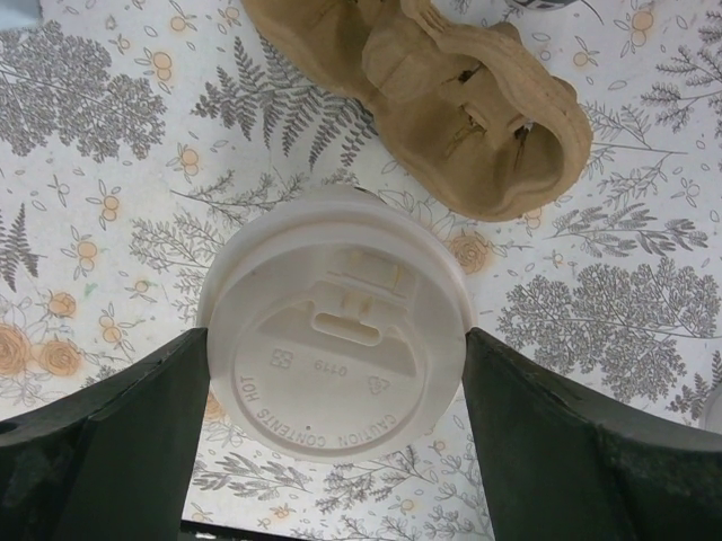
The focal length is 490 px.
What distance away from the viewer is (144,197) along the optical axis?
313 millimetres

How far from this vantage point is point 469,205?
0.306 metres

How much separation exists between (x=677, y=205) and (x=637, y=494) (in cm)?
33.2

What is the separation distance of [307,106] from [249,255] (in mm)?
201

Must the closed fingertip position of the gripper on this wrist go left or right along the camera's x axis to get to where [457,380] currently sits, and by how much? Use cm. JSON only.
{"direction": "right", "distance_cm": 3.7}

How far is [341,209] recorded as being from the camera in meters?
0.134

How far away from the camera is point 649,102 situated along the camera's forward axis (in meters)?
0.319

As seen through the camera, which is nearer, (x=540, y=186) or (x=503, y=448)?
(x=503, y=448)

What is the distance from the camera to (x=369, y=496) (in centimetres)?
36.8

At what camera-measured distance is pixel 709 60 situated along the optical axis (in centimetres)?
31.5

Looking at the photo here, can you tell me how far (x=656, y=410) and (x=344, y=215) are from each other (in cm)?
34.2

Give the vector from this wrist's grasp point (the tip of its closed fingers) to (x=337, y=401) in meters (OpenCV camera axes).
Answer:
(0.001, 0.020, 0.000)

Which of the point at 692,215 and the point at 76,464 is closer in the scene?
the point at 76,464

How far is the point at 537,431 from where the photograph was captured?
0.092 metres

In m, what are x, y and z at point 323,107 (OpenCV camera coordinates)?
(-0.024, -0.103, 0.308)

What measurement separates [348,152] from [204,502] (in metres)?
0.279

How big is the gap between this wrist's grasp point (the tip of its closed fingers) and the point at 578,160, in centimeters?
15.8

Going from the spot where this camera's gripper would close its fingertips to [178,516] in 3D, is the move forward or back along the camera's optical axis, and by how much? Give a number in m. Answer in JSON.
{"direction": "back", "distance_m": 0.035}

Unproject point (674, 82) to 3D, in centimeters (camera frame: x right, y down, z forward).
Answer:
(19.8, -11.9, 31.7)

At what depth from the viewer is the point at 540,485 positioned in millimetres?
90

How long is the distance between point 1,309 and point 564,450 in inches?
14.65

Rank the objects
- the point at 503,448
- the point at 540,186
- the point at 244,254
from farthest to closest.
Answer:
the point at 540,186 → the point at 244,254 → the point at 503,448

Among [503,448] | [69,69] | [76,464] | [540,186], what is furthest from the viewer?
[69,69]

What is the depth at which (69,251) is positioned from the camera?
31.8 centimetres

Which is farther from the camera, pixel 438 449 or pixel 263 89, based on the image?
pixel 438 449

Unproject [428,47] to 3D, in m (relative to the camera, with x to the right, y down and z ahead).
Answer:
(0.033, -0.109, 0.241)

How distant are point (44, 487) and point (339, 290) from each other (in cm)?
8.4
